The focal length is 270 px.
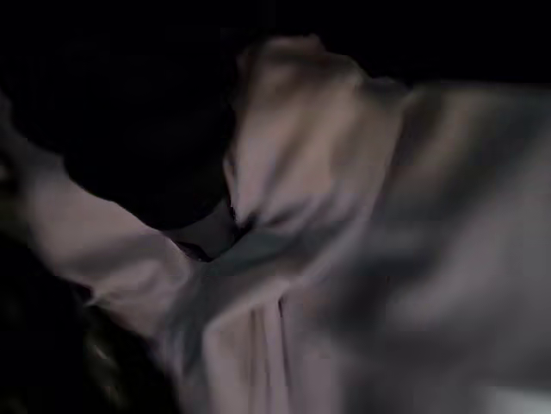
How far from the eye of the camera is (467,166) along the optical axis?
0.279 ft

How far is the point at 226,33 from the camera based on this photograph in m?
0.061

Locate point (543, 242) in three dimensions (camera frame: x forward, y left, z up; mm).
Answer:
(78, -82, -7)

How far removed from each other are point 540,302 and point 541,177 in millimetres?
37

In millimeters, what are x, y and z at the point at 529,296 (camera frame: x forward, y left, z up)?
(79, -78, -22)

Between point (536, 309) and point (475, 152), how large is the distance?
0.162 ft

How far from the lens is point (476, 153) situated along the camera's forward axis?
3.37 inches

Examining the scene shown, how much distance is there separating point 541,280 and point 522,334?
16 millimetres

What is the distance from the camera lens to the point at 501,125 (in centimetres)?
8.6

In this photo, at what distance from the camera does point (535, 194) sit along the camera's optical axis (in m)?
0.080

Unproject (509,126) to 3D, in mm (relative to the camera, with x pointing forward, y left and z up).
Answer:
(85, -78, 30)

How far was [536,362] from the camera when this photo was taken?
76 millimetres

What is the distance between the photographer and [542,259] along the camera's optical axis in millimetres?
78

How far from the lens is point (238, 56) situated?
0.075 m

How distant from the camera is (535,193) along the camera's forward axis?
8.0cm
